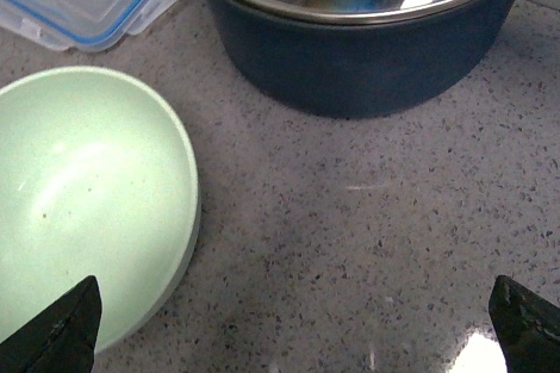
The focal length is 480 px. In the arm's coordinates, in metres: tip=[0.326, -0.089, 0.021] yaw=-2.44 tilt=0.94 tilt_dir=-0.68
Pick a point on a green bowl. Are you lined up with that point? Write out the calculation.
Green bowl: pixel (63, 181)
Going straight down, the gripper lands at: (329, 336)
Error right in the picture ≈ -0.137 m
Error up in the picture ≈ 0.079 m
Picture right, in the arm's axes = (cos(yaw), sin(yaw)) = (cos(-2.44), sin(-2.44)) = (-0.764, -0.645)
Picture up, in the arm's axes = (-sin(yaw), cos(yaw)) = (0.645, -0.764)
Move = error right * picture right + error up * picture up = -0.137 * (-0.764, -0.645) + 0.079 * (0.645, -0.764) = (0.156, 0.028) m
New position = tip + move = (0.326, -0.089) + (0.156, 0.028) = (0.482, -0.061) m
Length of the move = sqrt(0.156^2 + 0.028^2) = 0.158 m
Lined up (within 0.02 m)? 0.158 >= 0.02, so no
